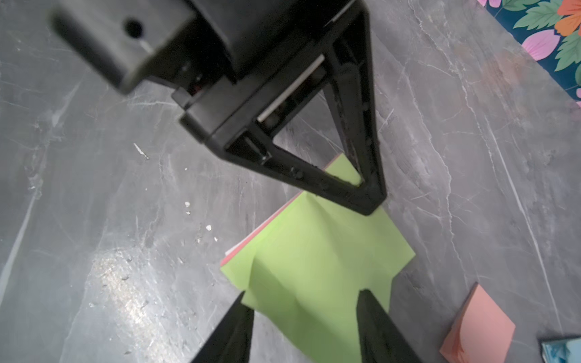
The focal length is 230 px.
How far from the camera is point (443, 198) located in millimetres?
251

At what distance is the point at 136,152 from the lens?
0.21 metres

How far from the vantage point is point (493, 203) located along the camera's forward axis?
261 mm

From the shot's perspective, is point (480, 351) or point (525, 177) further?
point (525, 177)

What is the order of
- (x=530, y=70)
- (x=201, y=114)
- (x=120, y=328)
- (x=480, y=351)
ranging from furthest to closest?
1. (x=530, y=70)
2. (x=480, y=351)
3. (x=120, y=328)
4. (x=201, y=114)

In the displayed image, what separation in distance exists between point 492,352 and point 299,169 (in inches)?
10.86

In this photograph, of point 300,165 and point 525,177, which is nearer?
point 300,165

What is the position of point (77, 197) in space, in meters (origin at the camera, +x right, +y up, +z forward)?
(-0.173, -0.012, 0.193)

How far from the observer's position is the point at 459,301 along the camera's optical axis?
224mm

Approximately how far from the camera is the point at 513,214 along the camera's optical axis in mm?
262

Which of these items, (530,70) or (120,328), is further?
(530,70)

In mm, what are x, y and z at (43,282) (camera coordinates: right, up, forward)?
(-180, -68, 176)

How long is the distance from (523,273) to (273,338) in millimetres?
277

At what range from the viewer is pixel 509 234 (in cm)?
25.4

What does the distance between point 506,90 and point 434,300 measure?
1.008ft

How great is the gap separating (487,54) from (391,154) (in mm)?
253

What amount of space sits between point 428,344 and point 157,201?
0.893ft

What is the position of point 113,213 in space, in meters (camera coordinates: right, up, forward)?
(-0.146, -0.024, 0.194)

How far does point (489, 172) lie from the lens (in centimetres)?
27.1

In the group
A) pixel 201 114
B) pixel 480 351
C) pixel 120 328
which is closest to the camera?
pixel 201 114

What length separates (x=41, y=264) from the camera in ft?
0.58

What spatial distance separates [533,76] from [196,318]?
0.55 meters

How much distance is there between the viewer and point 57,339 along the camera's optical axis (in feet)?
0.56
